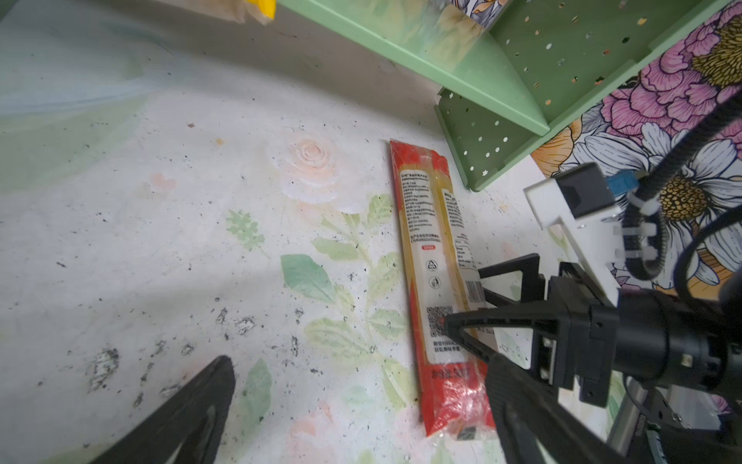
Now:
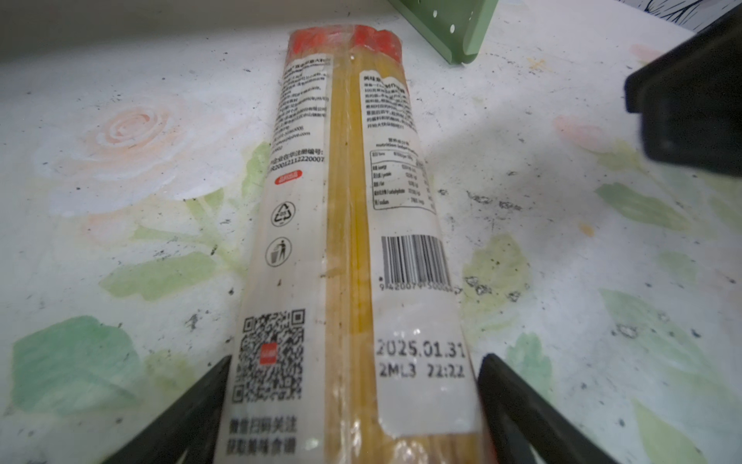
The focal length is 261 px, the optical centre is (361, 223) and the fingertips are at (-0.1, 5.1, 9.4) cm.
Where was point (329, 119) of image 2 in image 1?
[436, 217]
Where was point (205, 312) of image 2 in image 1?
[355, 274]
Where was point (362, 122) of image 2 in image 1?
[448, 222]
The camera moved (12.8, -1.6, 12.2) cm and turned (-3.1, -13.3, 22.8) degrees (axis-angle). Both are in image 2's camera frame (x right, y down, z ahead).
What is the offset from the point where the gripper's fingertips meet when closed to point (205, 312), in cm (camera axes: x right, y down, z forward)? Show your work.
Match in image 1: (355, 274)
Lens distortion: small
Without the rotation = (355, 274) rotated by (3.1, 13.3, -22.8) degrees = (433, 247)
Disparity in x = 433 - 205 = 228 px
Pixels from centre = 433 - 361 = 72 px
Depth = (focal length * move right - pixels from centre * move ahead) / disparity = (261 * 12.8 - 72 * 12.2) / 228 = (3340.8 - 878.4) / 228 = 2462.4 / 228 = 10.8 cm
Right of the camera: about -6.5 cm
Down from the camera: about 3.4 cm
Offset = (right, down, depth) - fingertips = (-6.5, 3.4, 10.8) - (-0.1, 5.1, 9.4) = (-6.4, -1.7, 1.4) cm
Between the fingers? no
